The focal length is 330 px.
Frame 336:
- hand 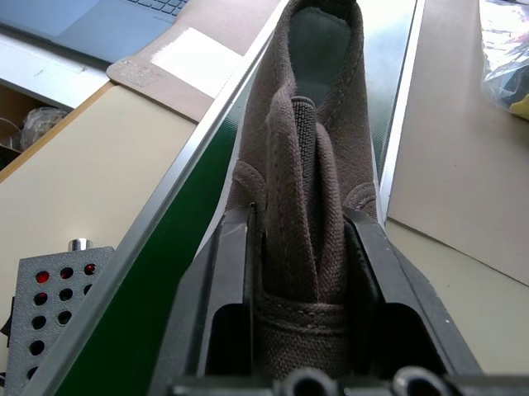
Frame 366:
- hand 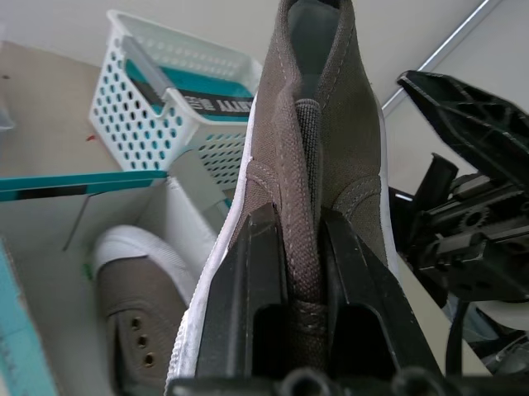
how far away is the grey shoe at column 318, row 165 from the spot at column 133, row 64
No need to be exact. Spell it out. Thirty-two centimetres
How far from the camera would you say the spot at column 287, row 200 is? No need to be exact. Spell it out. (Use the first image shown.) Seven centimetres
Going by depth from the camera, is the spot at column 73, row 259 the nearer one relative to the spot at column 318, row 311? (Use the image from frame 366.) No
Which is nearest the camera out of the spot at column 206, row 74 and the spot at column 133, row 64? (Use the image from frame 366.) The spot at column 133, row 64
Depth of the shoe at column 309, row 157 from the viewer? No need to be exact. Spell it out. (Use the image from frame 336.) Eight centimetres
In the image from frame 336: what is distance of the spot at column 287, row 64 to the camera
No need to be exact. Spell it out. Eleven centimetres
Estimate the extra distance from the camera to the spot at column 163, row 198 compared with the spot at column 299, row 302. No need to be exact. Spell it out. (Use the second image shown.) Twenty-two centimetres
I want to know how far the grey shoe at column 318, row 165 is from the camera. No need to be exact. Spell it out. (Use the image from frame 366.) Eight centimetres
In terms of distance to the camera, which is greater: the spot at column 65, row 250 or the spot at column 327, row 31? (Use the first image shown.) The spot at column 65, row 250
